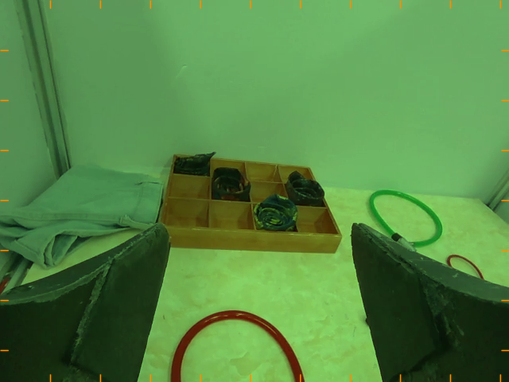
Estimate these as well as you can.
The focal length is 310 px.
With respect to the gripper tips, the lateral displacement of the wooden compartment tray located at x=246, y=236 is 0.025 m left.
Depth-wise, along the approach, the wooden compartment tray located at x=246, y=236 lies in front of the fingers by 0.224 m.
